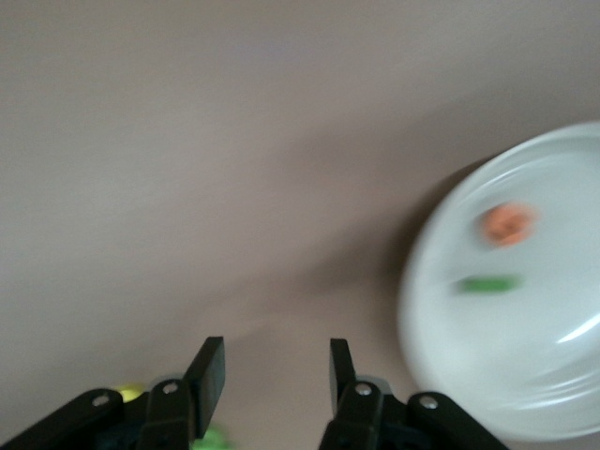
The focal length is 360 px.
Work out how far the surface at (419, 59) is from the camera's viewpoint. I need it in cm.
20.9 centimeters.
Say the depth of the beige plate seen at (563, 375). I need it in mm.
248 millimeters.
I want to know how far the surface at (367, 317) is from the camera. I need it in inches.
9.5 inches.
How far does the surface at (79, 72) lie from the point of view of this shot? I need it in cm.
20.8 centimeters.
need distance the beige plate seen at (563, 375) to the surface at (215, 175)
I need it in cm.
27.0 centimeters.
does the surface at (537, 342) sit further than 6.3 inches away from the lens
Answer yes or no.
Yes.
